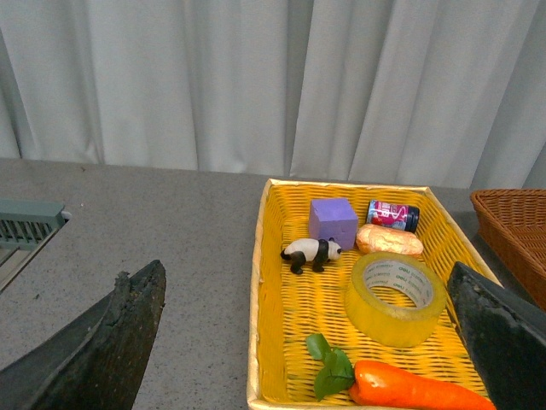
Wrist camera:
Operator: If you faced the camera, which of your ears, left or right, would be farther from the tape?
Robot: right
Operator: For the tape to be kept by the crop, which half of the frame should be trimmed off, left or right?
Robot: left
